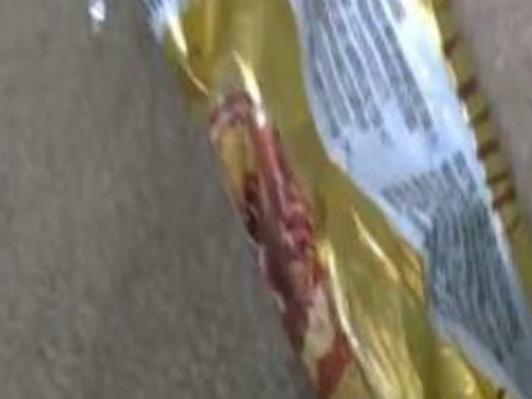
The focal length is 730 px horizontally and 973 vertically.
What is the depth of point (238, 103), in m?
0.142
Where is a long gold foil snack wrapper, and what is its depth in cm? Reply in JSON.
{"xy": [301, 17], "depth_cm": 14.7}
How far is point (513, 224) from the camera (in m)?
0.144
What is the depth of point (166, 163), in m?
0.170
